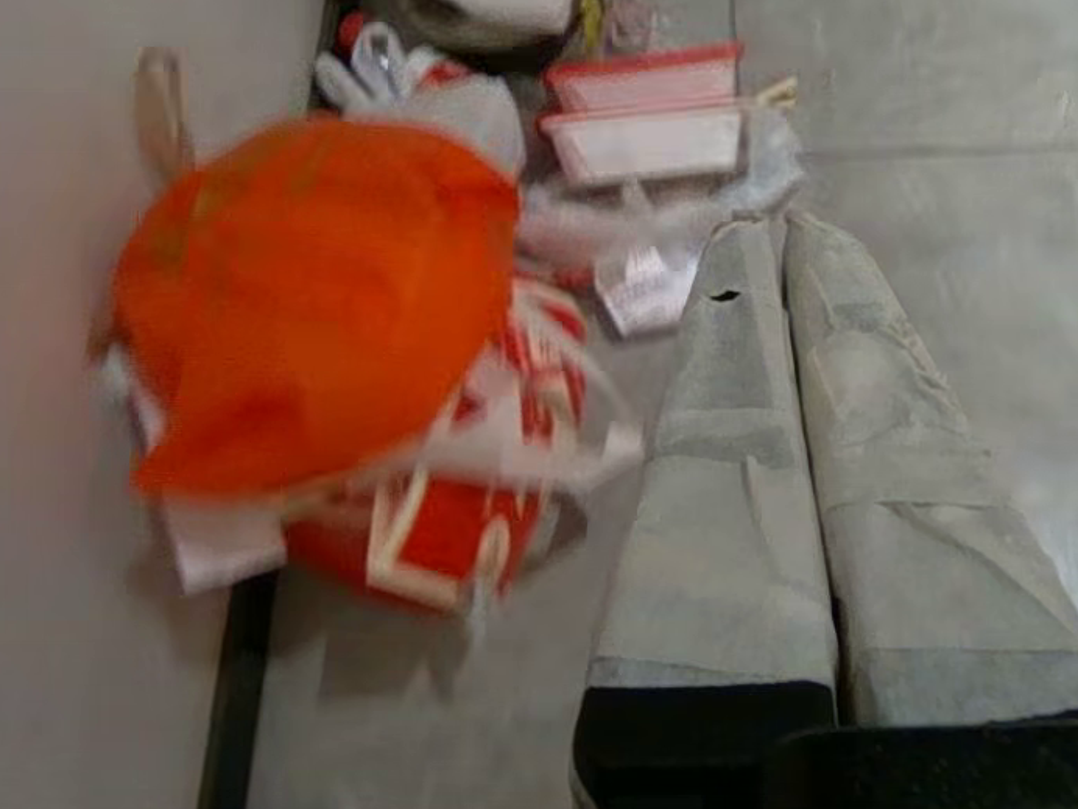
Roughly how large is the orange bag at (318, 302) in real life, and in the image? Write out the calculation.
Actual size ≈ 19.9 cm
Edge pixels: (117, 327), (510, 279)
Size in the image = √((510 − 117)² + (327 − 279)²) = 396 px
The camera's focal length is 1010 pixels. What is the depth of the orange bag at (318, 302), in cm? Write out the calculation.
Distance = focal length × actual size / size in the image = 1010 × 19.9 / 396 = 50.8 cm
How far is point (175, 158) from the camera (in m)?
0.603
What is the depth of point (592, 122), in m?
0.802
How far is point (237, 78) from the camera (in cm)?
73.8
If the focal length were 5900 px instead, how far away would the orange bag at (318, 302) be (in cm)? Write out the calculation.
Distance = focal length × actual size / size in the image = 5900 × 19.9 / 396 = 296.5 cm
